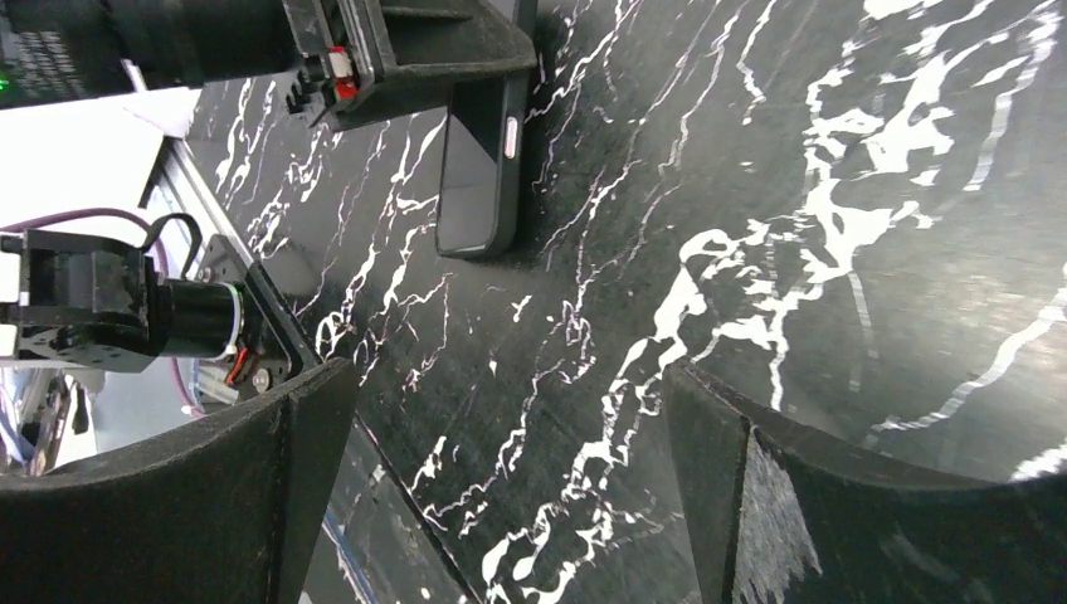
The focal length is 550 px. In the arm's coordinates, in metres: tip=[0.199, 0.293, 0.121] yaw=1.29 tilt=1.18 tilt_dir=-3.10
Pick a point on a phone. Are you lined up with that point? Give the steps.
Phone: at (478, 176)
Spot straight below the gripper: (663, 385)
Offset right in the image ≈ -0.078 m
Offset up in the image ≈ 0.104 m
Image right, in the arm's axes = (cos(yaw), sin(yaw)) = (cos(1.29), sin(1.29)) = (0.277, 0.961)
Image up, in the arm's axes = (-sin(yaw), cos(yaw)) = (-0.961, 0.277)
Move = offset right × image right + offset up × image up = -0.078 × (0.277, 0.961) + 0.104 × (-0.961, 0.277) = (-0.122, -0.046) m
New position = tip + move = (0.199, 0.293) + (-0.122, -0.046) = (0.077, 0.247) m
Distance to move = √((-0.122)² + (-0.046)²) = 0.130 m
Lined up (within 0.02 m)? 0.130 ≥ 0.02, so no
